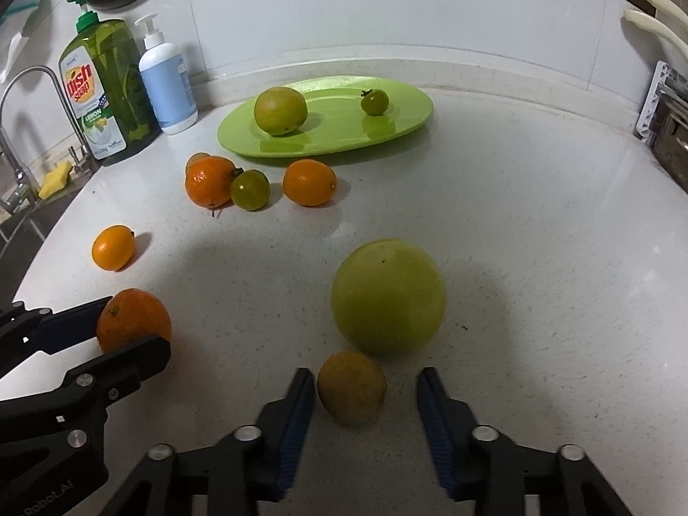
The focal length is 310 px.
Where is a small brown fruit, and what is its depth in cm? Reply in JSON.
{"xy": [351, 387], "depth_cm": 10.9}
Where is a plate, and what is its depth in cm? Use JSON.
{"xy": [411, 111], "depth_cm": 26.3}
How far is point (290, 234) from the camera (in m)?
0.188
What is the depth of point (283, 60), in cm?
33.0
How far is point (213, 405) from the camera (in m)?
0.127
